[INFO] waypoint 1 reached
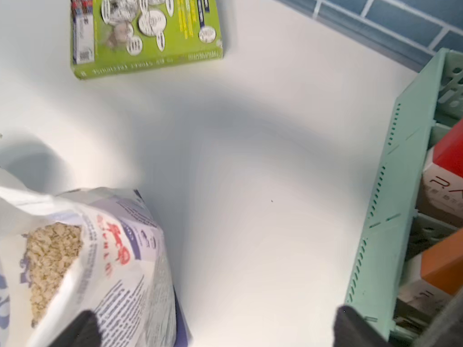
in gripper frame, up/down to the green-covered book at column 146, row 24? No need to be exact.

I'd say 4 centimetres up.

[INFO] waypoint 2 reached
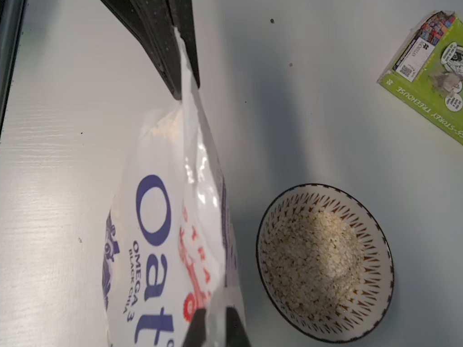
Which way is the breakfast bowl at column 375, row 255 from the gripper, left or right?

For the breakfast bowl at column 375, row 255, it's right.

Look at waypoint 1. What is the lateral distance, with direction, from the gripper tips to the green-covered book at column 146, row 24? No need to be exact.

Approximately 8 centimetres left.

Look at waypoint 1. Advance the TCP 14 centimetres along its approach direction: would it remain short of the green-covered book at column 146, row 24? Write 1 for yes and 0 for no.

1

